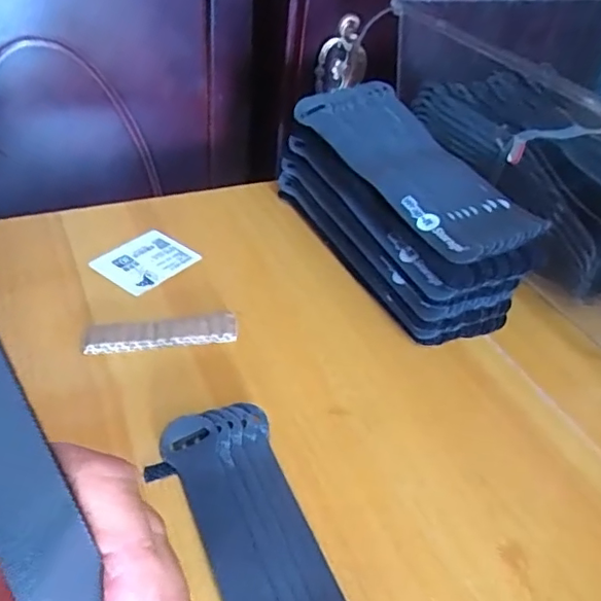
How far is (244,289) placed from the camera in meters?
0.390

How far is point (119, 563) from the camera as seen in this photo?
0.456 ft

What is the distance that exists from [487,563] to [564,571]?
1.39 inches

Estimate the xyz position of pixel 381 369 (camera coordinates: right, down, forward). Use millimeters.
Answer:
(47, 40, 339)

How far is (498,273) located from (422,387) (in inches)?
3.08

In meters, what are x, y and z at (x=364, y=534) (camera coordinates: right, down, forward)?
(0.029, 0.105, 0.263)

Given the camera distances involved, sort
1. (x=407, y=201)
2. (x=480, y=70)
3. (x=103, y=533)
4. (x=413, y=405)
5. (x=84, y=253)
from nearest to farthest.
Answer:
1. (x=103, y=533)
2. (x=413, y=405)
3. (x=407, y=201)
4. (x=84, y=253)
5. (x=480, y=70)

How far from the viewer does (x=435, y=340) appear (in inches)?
14.03

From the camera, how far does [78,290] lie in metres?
0.362

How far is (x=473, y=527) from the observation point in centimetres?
26.8

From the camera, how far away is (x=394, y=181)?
1.207 ft

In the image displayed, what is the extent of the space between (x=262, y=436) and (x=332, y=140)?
0.729 feet

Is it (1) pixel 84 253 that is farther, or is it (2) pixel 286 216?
(2) pixel 286 216

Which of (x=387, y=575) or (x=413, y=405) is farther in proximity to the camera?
(x=413, y=405)

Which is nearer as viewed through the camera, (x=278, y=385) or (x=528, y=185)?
(x=278, y=385)

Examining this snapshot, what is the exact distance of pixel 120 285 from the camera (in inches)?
14.83

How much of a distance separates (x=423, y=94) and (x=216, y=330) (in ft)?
0.866

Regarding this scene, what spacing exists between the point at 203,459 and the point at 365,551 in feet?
0.276

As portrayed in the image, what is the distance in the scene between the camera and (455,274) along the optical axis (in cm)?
32.6

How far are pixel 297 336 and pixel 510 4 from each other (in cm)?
38.0

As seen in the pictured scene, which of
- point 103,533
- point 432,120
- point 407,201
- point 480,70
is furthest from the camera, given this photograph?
point 480,70

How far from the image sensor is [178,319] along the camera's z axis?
1.144 feet

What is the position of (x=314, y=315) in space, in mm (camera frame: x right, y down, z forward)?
(9, 10, 380)
